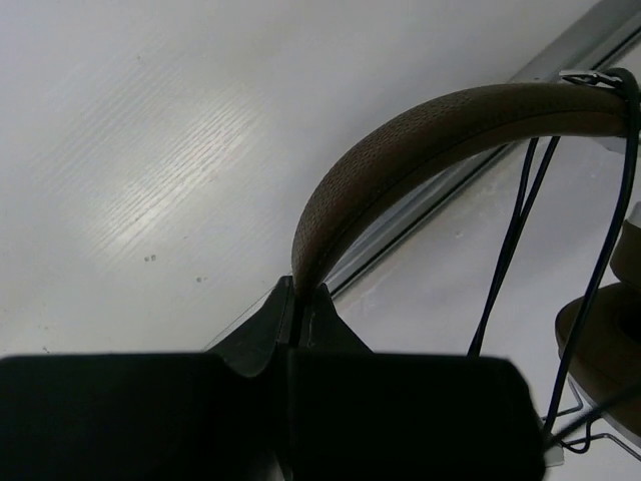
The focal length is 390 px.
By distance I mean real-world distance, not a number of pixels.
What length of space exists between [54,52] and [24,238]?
13.5cm

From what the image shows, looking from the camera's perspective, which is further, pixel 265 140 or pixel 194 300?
pixel 194 300

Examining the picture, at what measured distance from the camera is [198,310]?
0.32 m

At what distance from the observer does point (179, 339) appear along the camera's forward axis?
32.5 centimetres

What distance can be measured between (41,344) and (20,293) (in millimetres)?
45

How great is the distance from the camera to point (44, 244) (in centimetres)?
29.2

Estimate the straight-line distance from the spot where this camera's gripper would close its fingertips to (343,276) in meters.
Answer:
0.18

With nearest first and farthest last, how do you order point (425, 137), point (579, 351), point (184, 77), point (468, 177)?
point (425, 137) < point (579, 351) < point (184, 77) < point (468, 177)

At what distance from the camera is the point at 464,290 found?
332mm

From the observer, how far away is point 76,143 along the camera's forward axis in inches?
10.88

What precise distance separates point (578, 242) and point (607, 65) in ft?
0.45

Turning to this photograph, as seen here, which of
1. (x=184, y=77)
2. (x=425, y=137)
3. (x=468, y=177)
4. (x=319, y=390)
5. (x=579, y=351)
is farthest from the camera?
(x=468, y=177)

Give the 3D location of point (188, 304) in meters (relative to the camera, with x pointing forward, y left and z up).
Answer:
(0.317, 0.106, -0.048)

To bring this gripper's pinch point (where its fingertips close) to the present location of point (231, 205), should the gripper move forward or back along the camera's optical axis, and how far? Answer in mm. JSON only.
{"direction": "forward", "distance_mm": 150}

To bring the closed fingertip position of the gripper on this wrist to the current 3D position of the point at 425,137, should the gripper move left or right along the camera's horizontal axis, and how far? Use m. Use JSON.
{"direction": "right", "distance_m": 0.033}

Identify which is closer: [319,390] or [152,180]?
[319,390]

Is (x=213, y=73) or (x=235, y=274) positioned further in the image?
(x=235, y=274)

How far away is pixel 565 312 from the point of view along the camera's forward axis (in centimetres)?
17.7

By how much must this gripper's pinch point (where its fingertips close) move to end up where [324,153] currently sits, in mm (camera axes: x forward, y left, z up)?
(147, -9, 85)

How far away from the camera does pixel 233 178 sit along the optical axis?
29.5 centimetres

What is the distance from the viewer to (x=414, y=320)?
13.19 inches

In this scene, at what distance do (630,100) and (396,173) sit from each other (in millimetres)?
71

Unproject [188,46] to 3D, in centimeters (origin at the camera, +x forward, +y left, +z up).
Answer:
(26.7, 9.0, 13.5)

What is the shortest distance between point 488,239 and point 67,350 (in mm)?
355

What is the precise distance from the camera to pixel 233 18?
266mm

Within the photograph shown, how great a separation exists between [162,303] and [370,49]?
25.0 centimetres

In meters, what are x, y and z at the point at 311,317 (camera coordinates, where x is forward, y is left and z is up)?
(0.106, 0.002, -0.020)
